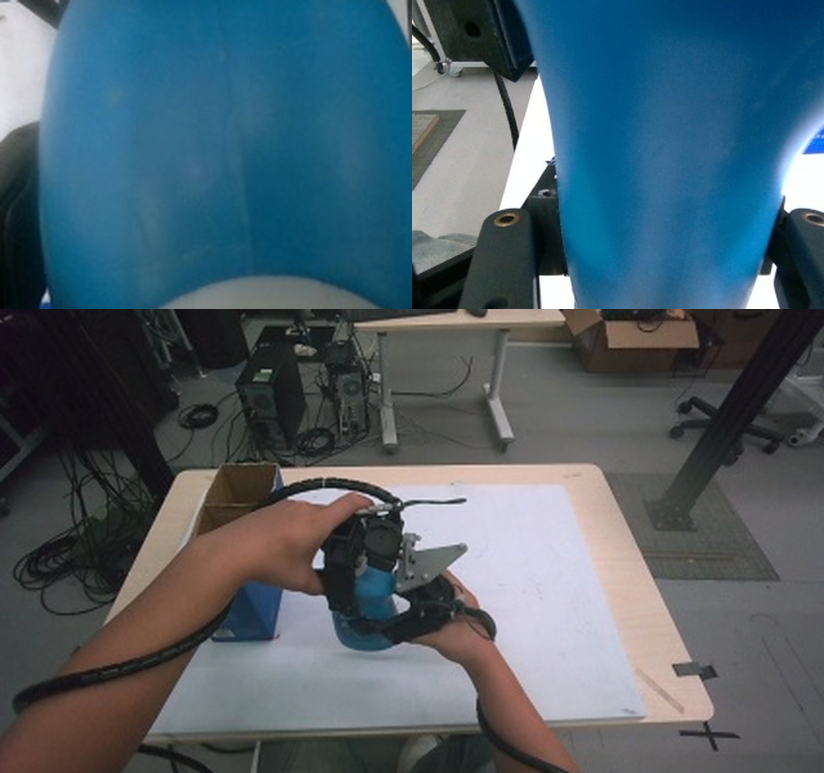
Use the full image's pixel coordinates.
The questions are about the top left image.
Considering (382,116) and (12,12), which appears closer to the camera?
(382,116)

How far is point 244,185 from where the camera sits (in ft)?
0.191

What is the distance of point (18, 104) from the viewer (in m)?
0.284

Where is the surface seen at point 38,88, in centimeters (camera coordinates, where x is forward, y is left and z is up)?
(28.0, 10.2, 4.0)

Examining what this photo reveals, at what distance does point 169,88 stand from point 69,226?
22 mm

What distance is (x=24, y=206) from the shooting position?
77 millimetres

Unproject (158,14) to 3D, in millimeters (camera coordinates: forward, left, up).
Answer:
(61, 6, 18)

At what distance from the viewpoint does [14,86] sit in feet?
0.918

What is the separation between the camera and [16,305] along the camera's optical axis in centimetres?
7.4

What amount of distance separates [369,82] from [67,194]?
0.041 m

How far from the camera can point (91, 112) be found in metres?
0.060

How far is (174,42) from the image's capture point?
0.060 meters

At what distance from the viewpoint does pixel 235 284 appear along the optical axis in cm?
5.8

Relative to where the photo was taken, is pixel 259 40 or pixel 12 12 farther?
pixel 12 12

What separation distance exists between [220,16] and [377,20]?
2.2cm

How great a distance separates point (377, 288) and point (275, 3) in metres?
0.038
